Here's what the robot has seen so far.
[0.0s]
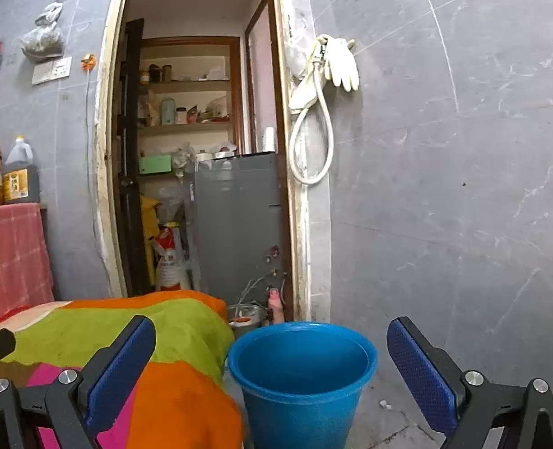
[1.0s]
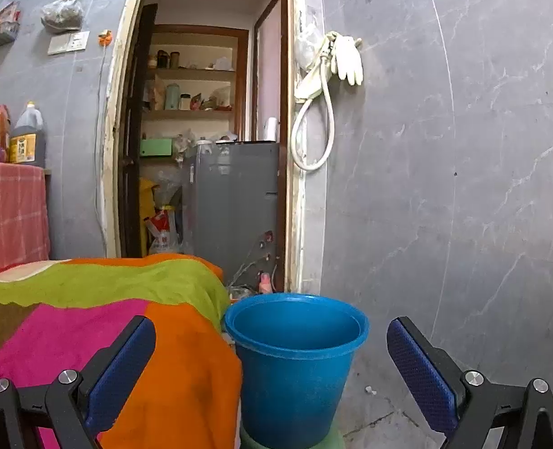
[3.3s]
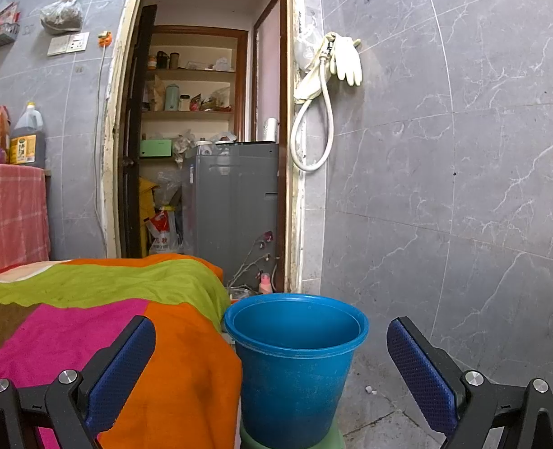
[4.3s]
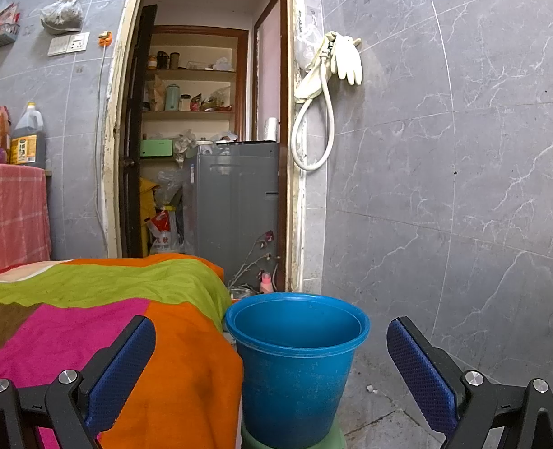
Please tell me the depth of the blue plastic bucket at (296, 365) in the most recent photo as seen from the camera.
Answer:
37.3 centimetres.
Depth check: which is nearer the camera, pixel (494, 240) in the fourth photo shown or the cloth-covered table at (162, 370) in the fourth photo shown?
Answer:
The cloth-covered table at (162, 370) in the fourth photo shown.
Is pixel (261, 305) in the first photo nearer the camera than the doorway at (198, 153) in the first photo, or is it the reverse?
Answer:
Pixel (261, 305) in the first photo.
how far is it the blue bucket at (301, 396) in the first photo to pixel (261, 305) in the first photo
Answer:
100.6 centimetres.
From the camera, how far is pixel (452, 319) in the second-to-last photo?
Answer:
54.6 centimetres.
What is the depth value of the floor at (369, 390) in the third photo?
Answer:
76.6 centimetres.
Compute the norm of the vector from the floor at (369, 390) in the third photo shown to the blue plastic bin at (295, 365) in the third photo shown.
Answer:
59.5 centimetres.
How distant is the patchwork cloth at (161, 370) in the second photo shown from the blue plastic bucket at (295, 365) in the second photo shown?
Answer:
21.6 centimetres.
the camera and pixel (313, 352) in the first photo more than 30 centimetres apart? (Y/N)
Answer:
Y.
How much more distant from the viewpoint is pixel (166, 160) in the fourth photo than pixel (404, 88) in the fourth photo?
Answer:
128.7 centimetres.
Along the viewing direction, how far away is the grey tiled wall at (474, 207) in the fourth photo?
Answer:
50.3 centimetres.
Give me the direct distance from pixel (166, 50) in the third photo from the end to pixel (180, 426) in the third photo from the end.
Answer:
257.8 centimetres.
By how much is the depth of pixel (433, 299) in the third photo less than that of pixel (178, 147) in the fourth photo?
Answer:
133.8 centimetres.
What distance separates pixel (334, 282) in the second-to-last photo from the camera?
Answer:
106.1 centimetres.
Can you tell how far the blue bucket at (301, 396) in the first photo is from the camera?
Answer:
32.9 centimetres.
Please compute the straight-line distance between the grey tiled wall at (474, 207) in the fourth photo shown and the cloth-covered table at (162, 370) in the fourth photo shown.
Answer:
64.2 centimetres.
